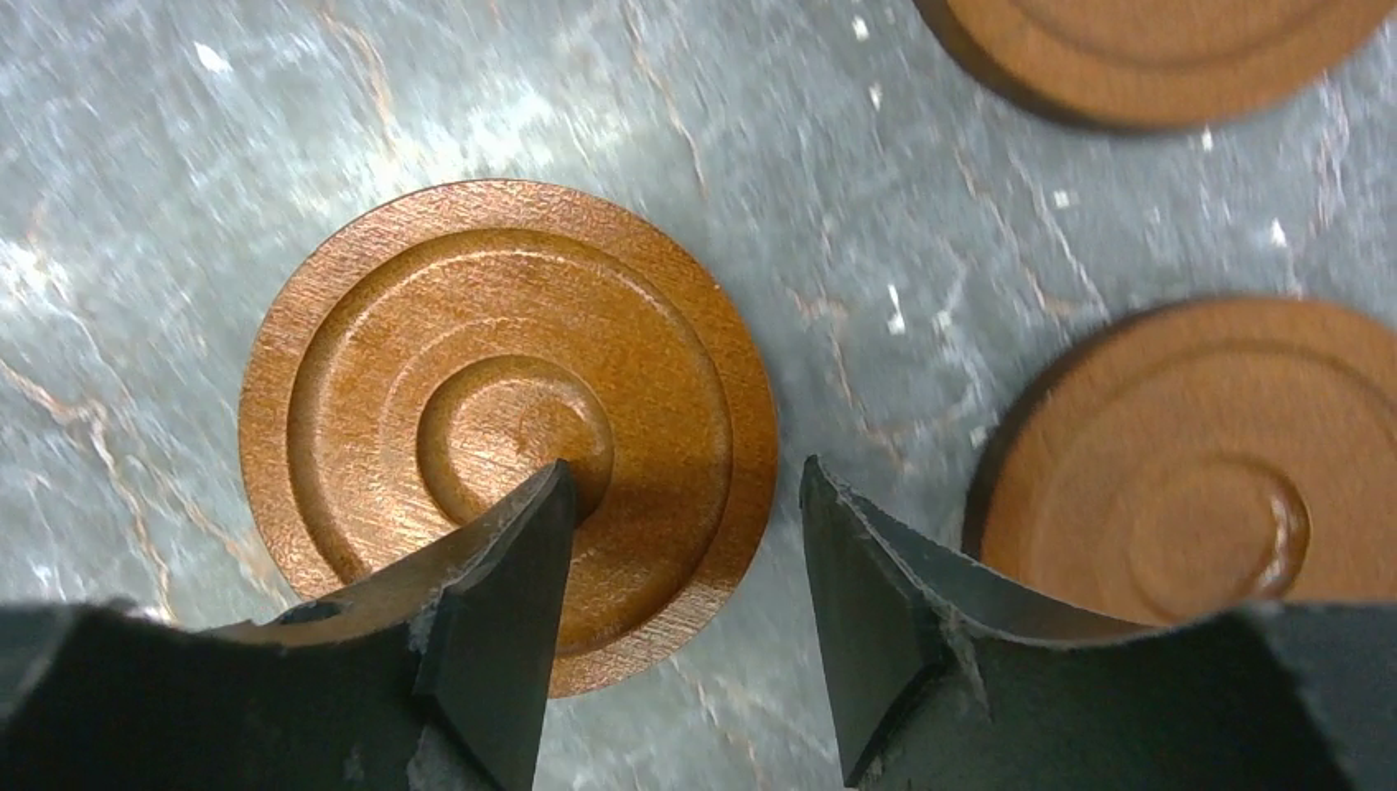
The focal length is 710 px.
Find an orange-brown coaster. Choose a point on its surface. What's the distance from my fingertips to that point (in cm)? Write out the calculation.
Where the fingertips would meet: at (687, 478), depth ≈ 15.0 cm
Orange-brown coaster: at (496, 336), depth ≈ 14.6 cm
Forward = object depth - fingertip depth = 14.6 - 15.0 = -0.4 cm
Right of the fingertips ≈ -3.9 cm
Down from the fingertips ≈ -2.9 cm
Distance = sqrt(forward^2 + right^2 + down^2) = sqrt((-0.4)^2 + (-3.9)^2 + (-2.9)^2) = 4.9 cm
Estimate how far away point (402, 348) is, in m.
0.146
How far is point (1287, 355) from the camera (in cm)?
14.8
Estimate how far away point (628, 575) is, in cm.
15.6
